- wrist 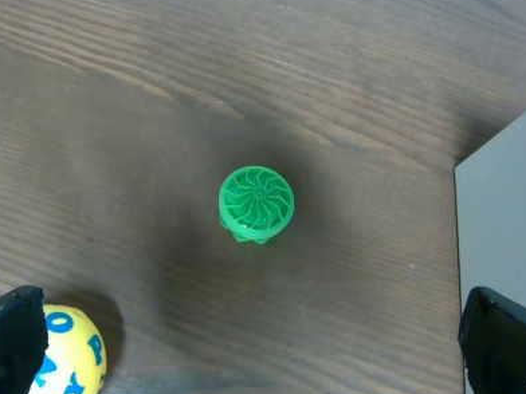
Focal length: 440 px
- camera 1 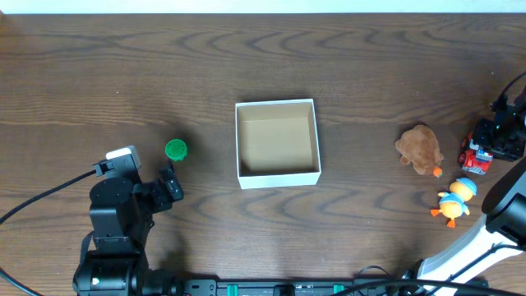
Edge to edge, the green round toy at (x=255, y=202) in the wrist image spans 5.1 cm.
